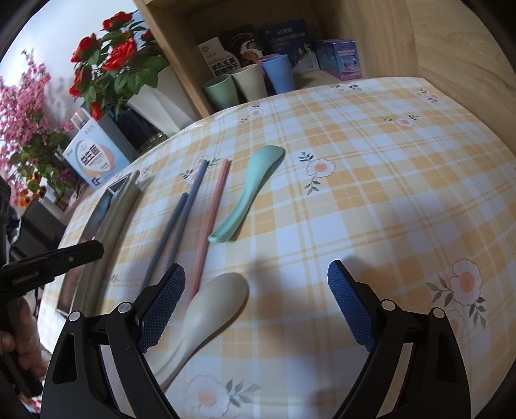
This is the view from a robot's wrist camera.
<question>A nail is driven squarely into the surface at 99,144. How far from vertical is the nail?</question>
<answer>about 88 deg</answer>
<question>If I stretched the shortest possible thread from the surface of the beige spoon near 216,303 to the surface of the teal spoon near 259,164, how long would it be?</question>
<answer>about 2.9 centimeters</answer>
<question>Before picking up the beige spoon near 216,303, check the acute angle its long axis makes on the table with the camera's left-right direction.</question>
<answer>about 56 deg</answer>
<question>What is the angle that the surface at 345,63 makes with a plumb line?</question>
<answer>about 1 deg</answer>
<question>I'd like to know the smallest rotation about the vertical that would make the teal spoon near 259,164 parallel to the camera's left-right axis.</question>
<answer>about 60 deg</answer>
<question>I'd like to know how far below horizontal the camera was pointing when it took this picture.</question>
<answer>about 45 deg</answer>
